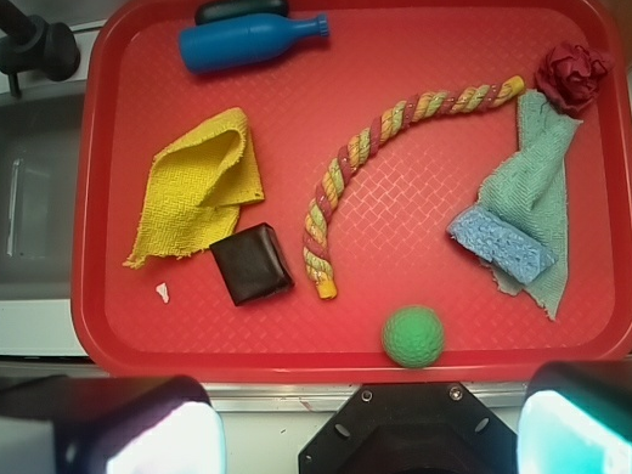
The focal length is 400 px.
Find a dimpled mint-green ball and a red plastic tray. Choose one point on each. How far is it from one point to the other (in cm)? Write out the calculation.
Dimpled mint-green ball: pixel (412, 337), depth ~ 24.9 cm
Red plastic tray: pixel (109, 141), depth ~ 29.9 cm
Difference in the image plane ~ 26.4 cm
Depth difference = 29.9 - 24.9 = 5.0 cm
Straight-line distance = sqrt(difference in the image plane**2 + depth difference**2) = sqrt(26.4**2 + 5.0**2) = 26.9 cm
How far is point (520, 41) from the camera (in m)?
0.30
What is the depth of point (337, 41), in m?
0.30
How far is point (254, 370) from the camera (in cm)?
27.2
